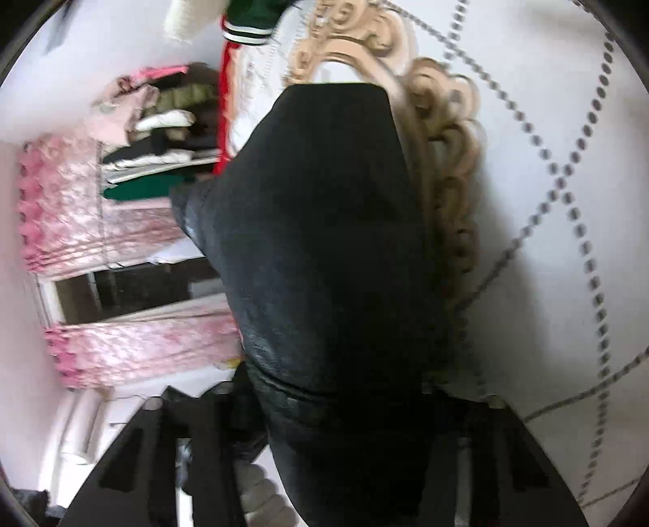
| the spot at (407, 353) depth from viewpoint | 7.9 cm. |
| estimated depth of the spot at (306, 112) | 8.0 cm. |
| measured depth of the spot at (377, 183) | 8.1 cm. |
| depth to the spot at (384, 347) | 7.6 cm. |
